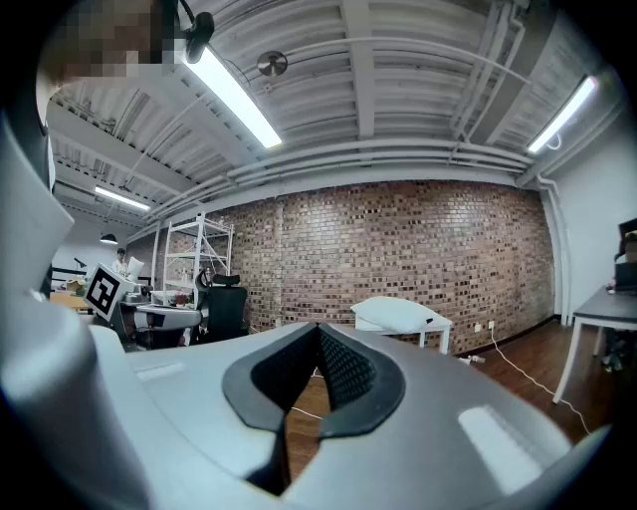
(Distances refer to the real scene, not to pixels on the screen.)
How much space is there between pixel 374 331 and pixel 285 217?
1758mm

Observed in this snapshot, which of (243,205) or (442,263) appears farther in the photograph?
(243,205)

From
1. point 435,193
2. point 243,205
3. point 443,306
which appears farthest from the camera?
point 243,205

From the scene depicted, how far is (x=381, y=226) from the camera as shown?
1741 millimetres

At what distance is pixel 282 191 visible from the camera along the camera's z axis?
2.161m

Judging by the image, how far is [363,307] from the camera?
4.118ft

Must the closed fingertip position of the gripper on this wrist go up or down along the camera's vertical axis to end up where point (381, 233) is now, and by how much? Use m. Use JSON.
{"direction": "up", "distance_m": 0.257}

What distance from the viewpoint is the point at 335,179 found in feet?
6.488

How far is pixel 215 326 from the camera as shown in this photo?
1466 millimetres

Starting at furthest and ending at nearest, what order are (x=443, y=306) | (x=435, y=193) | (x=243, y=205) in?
(x=243, y=205)
(x=435, y=193)
(x=443, y=306)

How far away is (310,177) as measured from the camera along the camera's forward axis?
2.081 m

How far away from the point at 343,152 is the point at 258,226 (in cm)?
158.7

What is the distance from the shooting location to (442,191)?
1599mm

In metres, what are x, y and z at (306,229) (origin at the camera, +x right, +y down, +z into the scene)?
(-0.183, -0.278, 1.971)

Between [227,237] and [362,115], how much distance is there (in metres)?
2.543

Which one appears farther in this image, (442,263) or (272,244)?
(272,244)

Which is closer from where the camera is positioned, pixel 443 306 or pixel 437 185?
pixel 443 306

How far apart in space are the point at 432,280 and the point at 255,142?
2946mm

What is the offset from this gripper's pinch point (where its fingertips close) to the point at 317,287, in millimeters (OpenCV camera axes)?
(-28, 399, 1710)

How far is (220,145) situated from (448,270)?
324.0 centimetres

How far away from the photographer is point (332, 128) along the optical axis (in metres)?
1.629

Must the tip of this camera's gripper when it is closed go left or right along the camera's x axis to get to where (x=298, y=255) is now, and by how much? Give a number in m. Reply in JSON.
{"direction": "left", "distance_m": 0.276}

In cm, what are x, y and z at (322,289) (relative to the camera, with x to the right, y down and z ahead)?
(3.8, 47.2, 179.7)

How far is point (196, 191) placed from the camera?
2260mm

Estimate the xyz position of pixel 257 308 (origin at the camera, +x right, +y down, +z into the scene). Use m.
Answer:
(-0.886, 0.818, 1.968)

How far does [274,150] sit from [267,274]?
1824mm

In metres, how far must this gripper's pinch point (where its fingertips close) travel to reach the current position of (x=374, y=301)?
1.321
